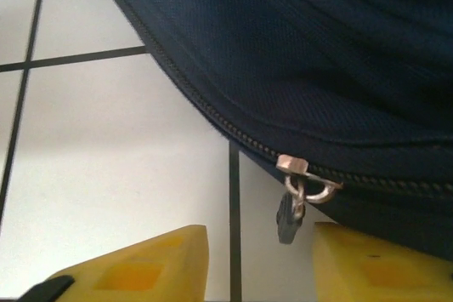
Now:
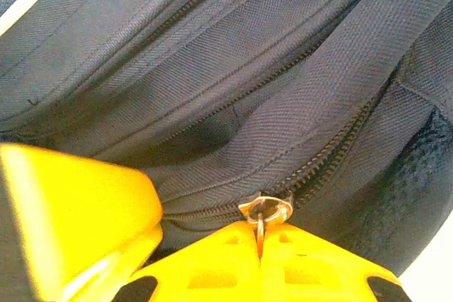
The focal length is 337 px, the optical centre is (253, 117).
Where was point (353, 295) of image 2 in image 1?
on the gripper
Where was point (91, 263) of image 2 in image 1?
on the gripper
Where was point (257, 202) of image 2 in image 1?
moved
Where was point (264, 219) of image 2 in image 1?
moved
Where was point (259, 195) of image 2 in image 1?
moved
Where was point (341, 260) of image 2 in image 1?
on the gripper
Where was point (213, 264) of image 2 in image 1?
moved
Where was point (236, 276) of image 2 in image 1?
on the gripper
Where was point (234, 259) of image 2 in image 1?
on the gripper
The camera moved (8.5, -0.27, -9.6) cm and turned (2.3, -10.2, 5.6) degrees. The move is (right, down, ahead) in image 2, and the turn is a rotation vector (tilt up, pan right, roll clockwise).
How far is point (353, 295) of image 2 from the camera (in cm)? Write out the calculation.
Same point in image 1: it moves with the camera, so can't triangulate
Depth ≈ 5.7 cm
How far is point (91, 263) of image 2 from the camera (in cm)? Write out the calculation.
Same point in image 1: it moves with the camera, so can't triangulate
Depth ≈ 7.0 cm
